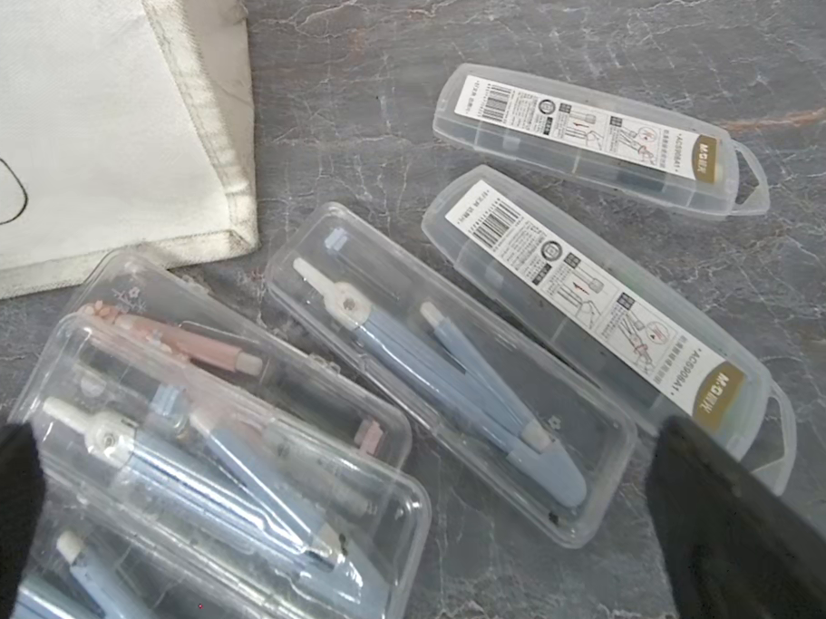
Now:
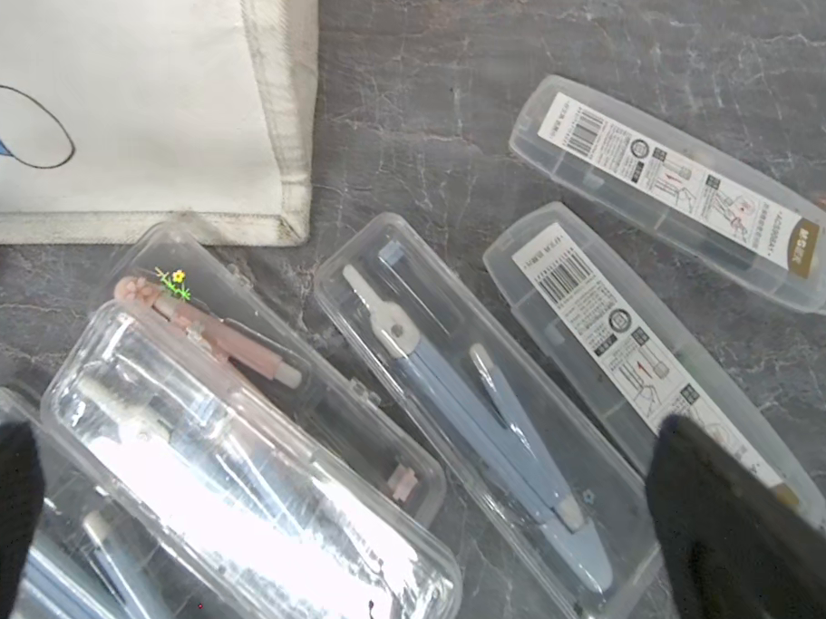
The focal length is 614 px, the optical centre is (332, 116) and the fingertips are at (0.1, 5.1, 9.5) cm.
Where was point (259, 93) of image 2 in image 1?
[178, 87]
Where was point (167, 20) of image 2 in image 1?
[80, 23]
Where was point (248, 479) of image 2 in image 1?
[214, 454]
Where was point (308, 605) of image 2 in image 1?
[284, 560]
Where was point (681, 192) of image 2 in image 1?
[589, 135]
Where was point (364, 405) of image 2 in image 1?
[325, 374]
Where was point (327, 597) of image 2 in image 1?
[303, 551]
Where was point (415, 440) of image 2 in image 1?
[378, 398]
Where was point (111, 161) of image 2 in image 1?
[63, 203]
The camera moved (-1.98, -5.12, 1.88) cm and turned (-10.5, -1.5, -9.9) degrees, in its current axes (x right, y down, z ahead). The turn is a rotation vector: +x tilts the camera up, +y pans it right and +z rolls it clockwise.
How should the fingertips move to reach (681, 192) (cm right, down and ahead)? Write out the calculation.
Same point in image 1: (589, 135)
Lens distortion: small
With the camera's turn undone = (589, 135) rotated by (10.5, 1.5, 9.9) degrees = (612, 68)
Parallax in y = 68 - 192 = -124 px
Pixels from centre = 68 - 116 = -48 px
Depth = (focal length * move down - pixels from centre * move ahead) / parallax = (614 * (-5.12) - (-48) * 1.88) / (-124) = (-3143.68 - (-90.24)) / (-124) = -3053.44 / (-124) = 24.6 cm
Right of the camera = (x - centre x) * depth / focal length = (681 - 332) * 24.6 / 614 = 14.0 cm
Down from the camera = (y - centre y) * depth / focal length = (192 - 116) * 24.6 / 614 = 3.0 cm
From the fingertips = (right, down, depth) - fingertips = (14.0, 3.0, 24.6) - (0.1, 5.1, 9.5) = (13.9, -2.1, 15.1) cm
Between the fingers? no
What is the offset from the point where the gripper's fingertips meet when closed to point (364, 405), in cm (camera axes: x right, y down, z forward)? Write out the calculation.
Same point in image 1: (325, 374)
Lens distortion: small
With the camera's turn undone = (325, 374) rotated by (10.5, 1.5, 9.9) degrees = (309, 247)
Parallax in y = 247 - 405 = -158 px
Pixels from centre = 247 - 116 = 131 px
Depth = (focal length * move down - pixels from centre * move ahead) / parallax = (614 * (-5.12) - 131 * 1.88) / (-158) = (-3143.68 - 246.28) / (-158) = -3389.96 / (-158) = 21.5 cm
Right of the camera ≈ 1.1 cm
Down from the camera ≈ 9.5 cm
From the fingertips = (right, down, depth) - fingertips = (1.1, 9.5, 21.5) - (0.1, 5.1, 9.5) = (1.0, 4.4, 12.0) cm
Between the fingers? no
